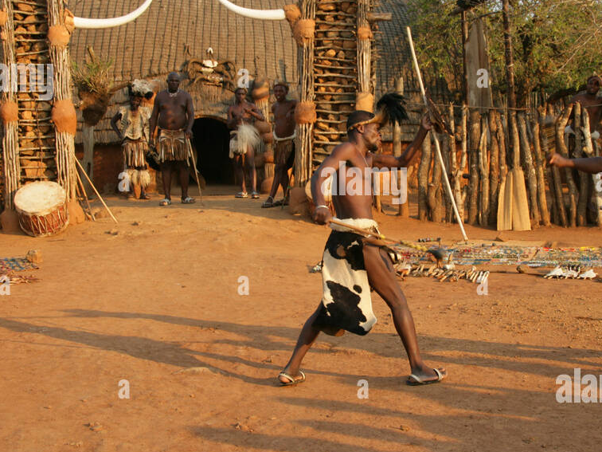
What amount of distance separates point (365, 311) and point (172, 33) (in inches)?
566

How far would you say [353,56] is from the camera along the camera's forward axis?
1133 centimetres

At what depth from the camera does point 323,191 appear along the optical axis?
505cm

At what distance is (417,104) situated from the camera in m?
16.8

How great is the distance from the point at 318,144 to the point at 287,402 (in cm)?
698

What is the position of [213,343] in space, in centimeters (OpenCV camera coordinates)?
(-63, 85, 616)

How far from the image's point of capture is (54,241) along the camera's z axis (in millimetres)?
10537

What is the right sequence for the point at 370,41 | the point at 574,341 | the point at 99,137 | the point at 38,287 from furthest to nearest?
the point at 99,137
the point at 370,41
the point at 38,287
the point at 574,341

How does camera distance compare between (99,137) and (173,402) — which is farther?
(99,137)

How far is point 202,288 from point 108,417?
3476 mm

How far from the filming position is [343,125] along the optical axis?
11417 millimetres

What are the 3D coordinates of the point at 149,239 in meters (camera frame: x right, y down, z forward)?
(-1.79, 0.16, 10.14)

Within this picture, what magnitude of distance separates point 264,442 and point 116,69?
14.9 m

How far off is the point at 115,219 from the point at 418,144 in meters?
6.62

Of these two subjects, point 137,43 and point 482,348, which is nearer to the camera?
point 482,348

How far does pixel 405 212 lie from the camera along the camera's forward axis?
39.6 ft

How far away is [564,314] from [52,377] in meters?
3.80

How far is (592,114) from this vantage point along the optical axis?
11.4 metres

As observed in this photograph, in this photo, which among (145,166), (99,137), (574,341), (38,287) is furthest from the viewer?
(99,137)

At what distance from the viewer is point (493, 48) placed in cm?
1709

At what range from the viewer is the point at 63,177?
37.5 ft

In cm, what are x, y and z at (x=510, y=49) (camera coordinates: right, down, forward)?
(333, -281, 1315)

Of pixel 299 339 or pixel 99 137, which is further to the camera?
pixel 99 137
